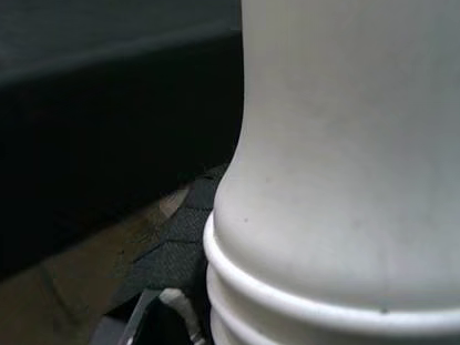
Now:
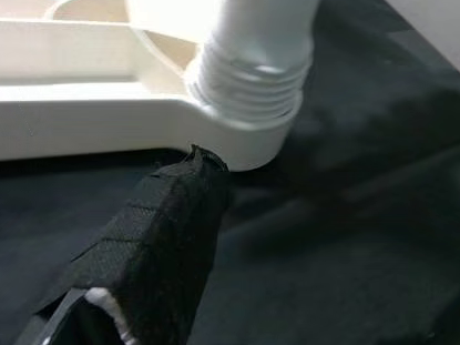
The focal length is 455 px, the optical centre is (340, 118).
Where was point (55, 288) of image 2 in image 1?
on the gripper
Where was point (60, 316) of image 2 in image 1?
on the gripper
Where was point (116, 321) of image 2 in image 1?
on the gripper
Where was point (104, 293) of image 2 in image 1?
on the gripper
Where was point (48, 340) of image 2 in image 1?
on the gripper
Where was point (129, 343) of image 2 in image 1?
on the gripper
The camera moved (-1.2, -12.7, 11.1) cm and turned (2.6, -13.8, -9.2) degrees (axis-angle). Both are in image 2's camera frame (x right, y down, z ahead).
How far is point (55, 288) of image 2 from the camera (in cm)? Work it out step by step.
Match in image 1: it moves with the camera, so can't triangulate
Depth ≈ 5.9 cm
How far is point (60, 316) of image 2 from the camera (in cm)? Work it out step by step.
Match in image 1: it moves with the camera, so can't triangulate
Depth ≈ 5.6 cm
